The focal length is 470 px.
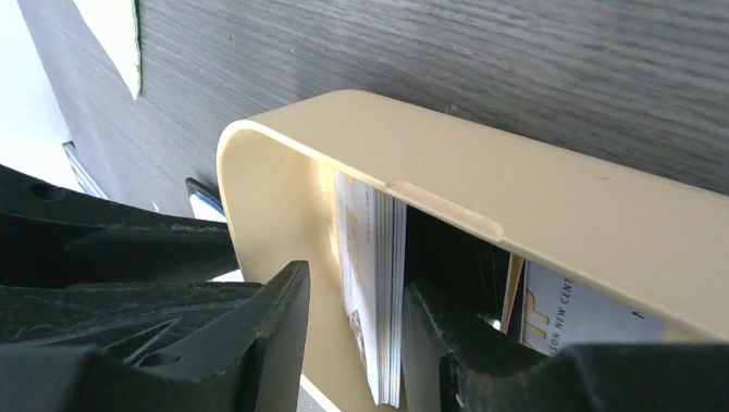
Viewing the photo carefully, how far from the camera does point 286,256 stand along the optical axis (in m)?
0.18

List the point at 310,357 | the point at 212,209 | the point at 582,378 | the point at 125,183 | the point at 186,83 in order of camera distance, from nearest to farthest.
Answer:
the point at 582,378
the point at 310,357
the point at 186,83
the point at 212,209
the point at 125,183

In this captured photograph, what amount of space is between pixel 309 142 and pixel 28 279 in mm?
122

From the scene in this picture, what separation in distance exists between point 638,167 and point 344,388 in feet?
0.38

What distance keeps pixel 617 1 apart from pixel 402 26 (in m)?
0.06

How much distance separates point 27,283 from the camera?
0.16 metres

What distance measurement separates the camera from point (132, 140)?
15.65 inches

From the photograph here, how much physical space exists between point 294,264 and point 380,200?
0.03m

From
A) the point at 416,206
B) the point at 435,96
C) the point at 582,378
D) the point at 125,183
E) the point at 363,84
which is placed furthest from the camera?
the point at 125,183

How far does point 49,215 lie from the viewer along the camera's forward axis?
149mm

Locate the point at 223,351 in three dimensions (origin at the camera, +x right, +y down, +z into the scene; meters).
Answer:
(-0.023, 0.024, 0.077)

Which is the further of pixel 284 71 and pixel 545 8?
pixel 284 71

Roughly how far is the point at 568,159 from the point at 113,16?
1.004 feet

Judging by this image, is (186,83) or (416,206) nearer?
(416,206)

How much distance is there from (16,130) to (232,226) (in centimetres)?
71.0

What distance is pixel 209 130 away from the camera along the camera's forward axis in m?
0.26

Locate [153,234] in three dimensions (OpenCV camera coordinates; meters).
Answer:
(-0.073, 0.010, 0.163)

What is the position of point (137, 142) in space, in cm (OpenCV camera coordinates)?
(-18.9, -5.2, 38.9)

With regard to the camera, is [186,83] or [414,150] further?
[186,83]

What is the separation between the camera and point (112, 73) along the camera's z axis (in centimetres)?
36.4

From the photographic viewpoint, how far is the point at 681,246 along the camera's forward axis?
7.2cm

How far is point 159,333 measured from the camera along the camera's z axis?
0.14 meters

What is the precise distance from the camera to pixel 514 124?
114mm
